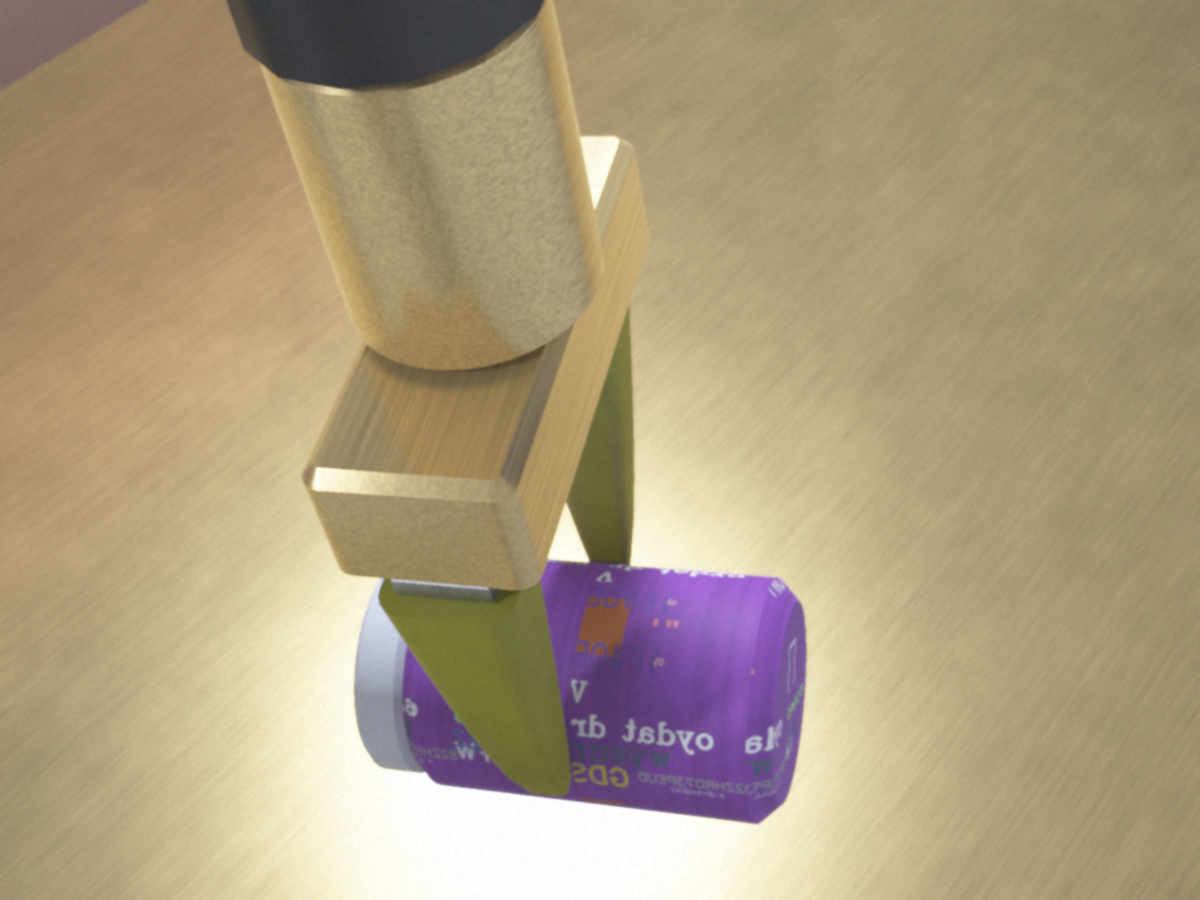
**distance from camera to the jar at (x=634, y=693)?**
44.8 centimetres

**From where the camera sits, does pixel (x=982, y=47) lie nearer than pixel (x=436, y=701)? (yes/no)**
No

**what is distance of pixel (x=575, y=282) to the camera**
35.6 centimetres

**I need to know if pixel (x=991, y=662) is closer than 140 centimetres to the camera. (yes/no)**
Yes

**If you measured from the camera, would pixel (x=163, y=180) or pixel (x=597, y=795) be closer?**
Pixel (x=597, y=795)

